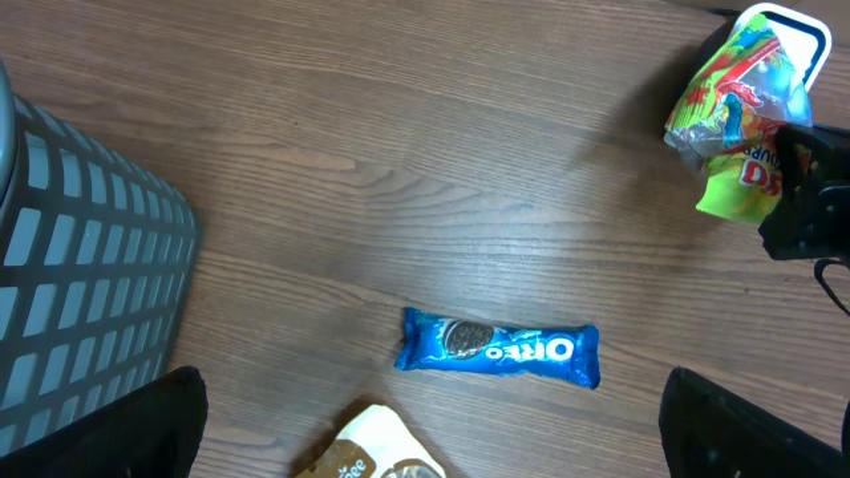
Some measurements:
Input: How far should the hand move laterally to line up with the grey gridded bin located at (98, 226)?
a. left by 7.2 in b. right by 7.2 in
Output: a. left by 7.2 in
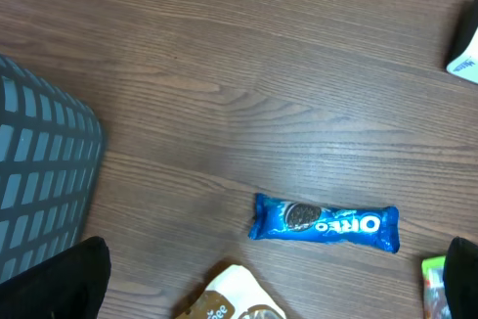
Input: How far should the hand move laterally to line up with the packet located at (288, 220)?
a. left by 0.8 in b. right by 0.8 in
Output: b. right by 0.8 in
